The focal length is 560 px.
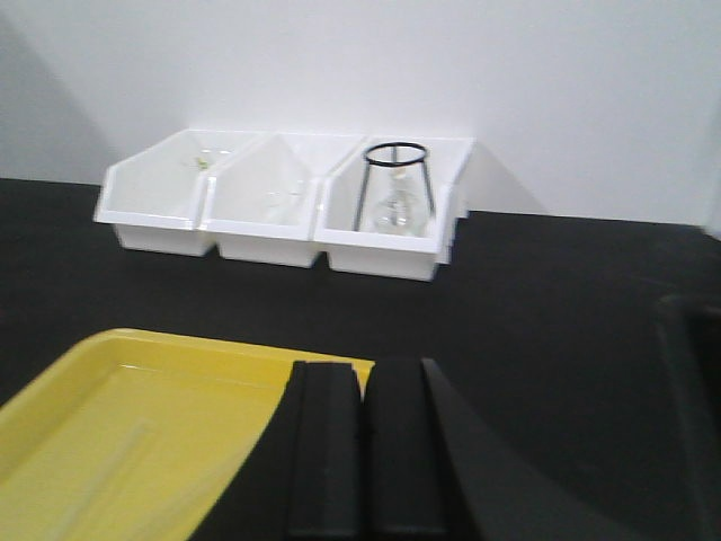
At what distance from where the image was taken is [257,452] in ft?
0.282

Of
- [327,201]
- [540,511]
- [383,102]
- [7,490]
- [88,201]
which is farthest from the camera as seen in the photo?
[88,201]

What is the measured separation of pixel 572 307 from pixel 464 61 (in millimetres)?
355

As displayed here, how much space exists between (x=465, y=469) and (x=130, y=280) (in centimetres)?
72.2

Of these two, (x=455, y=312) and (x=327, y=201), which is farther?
(x=327, y=201)

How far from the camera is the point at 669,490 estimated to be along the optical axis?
1.318 feet

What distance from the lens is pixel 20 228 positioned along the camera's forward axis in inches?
35.45

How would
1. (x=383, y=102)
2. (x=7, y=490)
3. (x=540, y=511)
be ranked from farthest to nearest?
1. (x=383, y=102)
2. (x=7, y=490)
3. (x=540, y=511)

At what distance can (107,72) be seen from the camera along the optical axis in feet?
3.051

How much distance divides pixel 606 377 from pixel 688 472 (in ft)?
0.359

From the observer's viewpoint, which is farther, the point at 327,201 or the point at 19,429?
the point at 327,201

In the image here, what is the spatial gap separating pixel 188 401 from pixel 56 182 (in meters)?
0.762

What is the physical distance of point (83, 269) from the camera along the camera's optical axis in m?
0.761

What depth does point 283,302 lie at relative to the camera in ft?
2.150

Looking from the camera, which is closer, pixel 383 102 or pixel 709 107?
pixel 709 107

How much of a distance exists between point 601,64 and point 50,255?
31.09 inches

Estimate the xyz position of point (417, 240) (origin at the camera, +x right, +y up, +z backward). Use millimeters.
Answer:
(65, 11, -629)

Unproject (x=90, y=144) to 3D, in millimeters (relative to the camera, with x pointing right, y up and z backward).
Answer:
(-485, 191, -1013)

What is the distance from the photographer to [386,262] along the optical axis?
2.196ft

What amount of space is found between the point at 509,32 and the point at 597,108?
0.150m

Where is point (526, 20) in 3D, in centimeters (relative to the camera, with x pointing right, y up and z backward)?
(20.8, 28.7, -70.0)

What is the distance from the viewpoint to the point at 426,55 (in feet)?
2.482

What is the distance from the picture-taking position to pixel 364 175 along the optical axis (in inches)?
28.70
